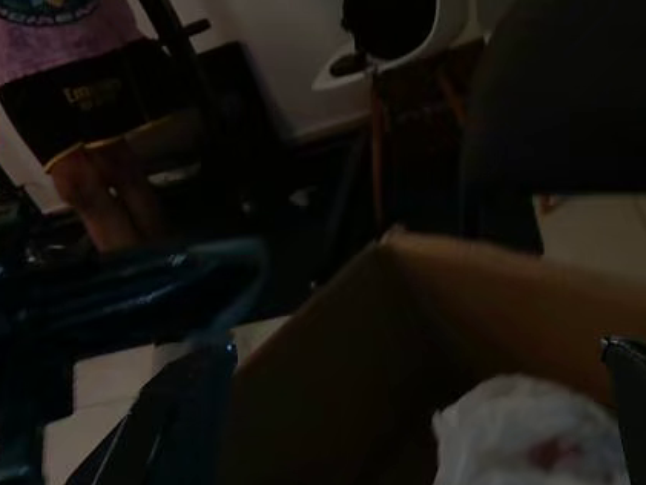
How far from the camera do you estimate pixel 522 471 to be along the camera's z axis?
0.331 metres

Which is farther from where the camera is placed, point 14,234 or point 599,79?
point 599,79

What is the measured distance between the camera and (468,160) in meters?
0.526

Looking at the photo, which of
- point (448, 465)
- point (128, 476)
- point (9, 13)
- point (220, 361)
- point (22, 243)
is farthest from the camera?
point (9, 13)

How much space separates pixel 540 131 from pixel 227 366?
1.388 feet

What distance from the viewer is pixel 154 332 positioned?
0.200 meters

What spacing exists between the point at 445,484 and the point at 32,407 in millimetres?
218

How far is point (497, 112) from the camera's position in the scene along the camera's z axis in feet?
1.647

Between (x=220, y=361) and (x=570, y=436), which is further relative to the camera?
(x=570, y=436)

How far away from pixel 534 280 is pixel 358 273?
144mm

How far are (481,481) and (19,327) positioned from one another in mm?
237

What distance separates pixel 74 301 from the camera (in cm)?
19.6

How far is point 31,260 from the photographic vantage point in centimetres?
20.7

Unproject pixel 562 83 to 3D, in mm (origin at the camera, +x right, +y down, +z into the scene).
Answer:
(178, -118, 462)

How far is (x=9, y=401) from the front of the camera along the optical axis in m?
0.191

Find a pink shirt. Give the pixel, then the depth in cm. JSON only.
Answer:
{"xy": [29, 3], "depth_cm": 132.1}

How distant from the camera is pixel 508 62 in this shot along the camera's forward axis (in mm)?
493

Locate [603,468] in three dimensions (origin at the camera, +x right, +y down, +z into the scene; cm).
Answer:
(16.3, 13.2, 35.0)
